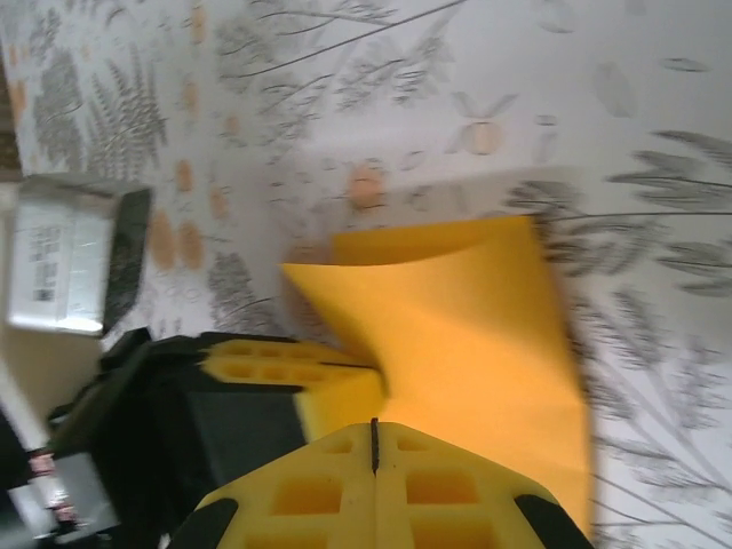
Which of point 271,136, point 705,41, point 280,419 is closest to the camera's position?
point 705,41

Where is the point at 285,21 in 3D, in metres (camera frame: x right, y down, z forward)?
(-0.033, -0.100, 0.175)

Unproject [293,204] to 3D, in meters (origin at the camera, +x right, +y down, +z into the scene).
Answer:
(-0.032, -0.030, 0.190)

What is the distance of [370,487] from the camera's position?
0.065 m

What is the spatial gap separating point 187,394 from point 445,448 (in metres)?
0.088

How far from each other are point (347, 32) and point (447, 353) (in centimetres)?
11.5

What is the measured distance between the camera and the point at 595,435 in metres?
0.120

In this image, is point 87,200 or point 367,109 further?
point 367,109

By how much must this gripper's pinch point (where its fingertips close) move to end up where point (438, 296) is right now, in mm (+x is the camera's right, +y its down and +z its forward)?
(20, -29, 42)

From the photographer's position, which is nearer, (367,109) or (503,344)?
(503,344)

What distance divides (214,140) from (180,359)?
4.68 inches

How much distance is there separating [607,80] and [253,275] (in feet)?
0.552

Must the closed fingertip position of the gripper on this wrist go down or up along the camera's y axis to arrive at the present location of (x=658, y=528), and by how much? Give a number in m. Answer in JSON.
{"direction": "down", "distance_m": 0.030}

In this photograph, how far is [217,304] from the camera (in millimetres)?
249

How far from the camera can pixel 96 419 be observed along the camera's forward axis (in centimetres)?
11.9

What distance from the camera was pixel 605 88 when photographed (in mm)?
105

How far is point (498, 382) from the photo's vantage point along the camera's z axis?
133mm

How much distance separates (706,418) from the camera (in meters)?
0.102

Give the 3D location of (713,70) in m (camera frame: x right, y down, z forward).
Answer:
(0.071, -0.042, 0.091)

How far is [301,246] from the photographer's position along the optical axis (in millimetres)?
191

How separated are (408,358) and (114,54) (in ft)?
0.931

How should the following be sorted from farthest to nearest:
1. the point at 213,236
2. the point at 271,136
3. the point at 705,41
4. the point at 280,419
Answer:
1. the point at 213,236
2. the point at 271,136
3. the point at 280,419
4. the point at 705,41

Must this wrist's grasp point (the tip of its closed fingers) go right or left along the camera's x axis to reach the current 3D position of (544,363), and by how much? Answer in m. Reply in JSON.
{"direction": "right", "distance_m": 0.047}

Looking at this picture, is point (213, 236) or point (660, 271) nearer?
point (660, 271)

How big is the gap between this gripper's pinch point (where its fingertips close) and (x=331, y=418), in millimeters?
56

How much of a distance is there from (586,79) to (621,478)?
10.3 centimetres

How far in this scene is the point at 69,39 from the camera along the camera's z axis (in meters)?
0.340
